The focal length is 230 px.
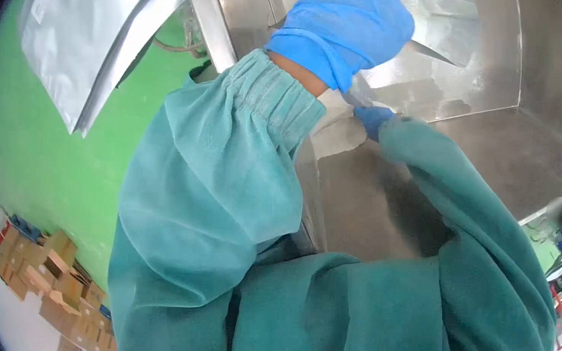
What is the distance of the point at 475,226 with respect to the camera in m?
0.187

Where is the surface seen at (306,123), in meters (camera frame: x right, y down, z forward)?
(0.013, -0.027, 0.121)

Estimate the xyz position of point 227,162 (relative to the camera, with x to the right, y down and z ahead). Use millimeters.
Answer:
(-27, -6, 115)

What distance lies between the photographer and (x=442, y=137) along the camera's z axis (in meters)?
0.288

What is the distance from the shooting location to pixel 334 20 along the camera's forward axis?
9.5 cm

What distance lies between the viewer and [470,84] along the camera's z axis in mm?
467

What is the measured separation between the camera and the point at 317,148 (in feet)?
1.913

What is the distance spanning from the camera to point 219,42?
0.142 meters

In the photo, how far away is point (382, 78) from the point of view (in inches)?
20.34

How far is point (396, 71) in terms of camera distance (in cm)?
50.5

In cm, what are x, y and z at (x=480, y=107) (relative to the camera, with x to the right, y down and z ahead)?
(60.0, -22.0, 50.2)

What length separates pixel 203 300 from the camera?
0.561 feet
